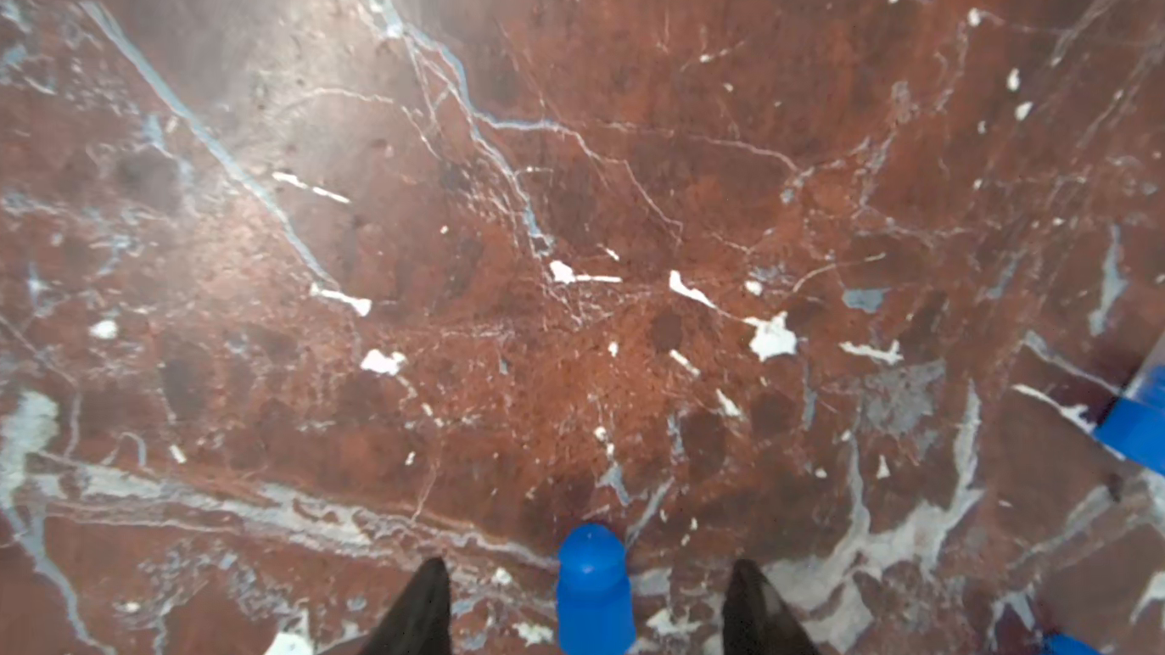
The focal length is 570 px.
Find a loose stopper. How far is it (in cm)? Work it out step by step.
Position in the image: (592, 603)
Opposite edges: (556, 595), (631, 592)
Apparent size = √((631 − 556)² + (595 − 592)²) = 75 px
Actual size ≈ 1.6 cm
Distance from the camera = focal length × actual size ÷ apparent size = 570 × 1.6 ÷ 75 = 12.2 cm
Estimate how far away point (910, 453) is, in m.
0.127
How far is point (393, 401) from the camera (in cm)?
12.1
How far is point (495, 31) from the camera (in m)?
0.110
